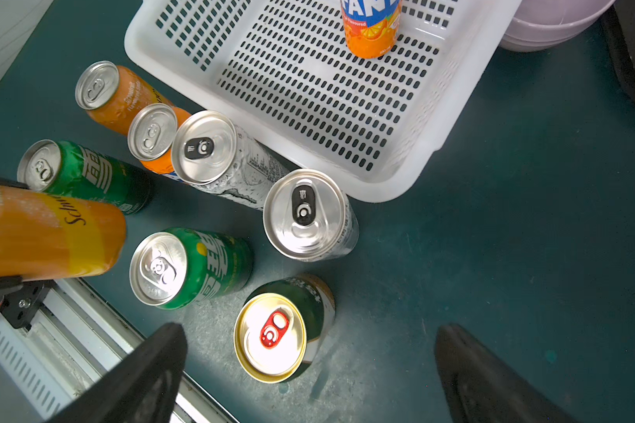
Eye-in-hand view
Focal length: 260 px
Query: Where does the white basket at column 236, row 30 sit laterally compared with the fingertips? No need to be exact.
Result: From here, 4 inches left.
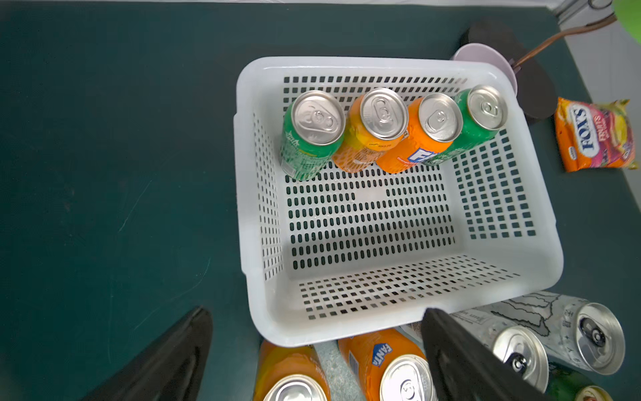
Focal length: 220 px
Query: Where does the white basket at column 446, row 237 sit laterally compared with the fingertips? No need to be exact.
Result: From here, 8 inches right.
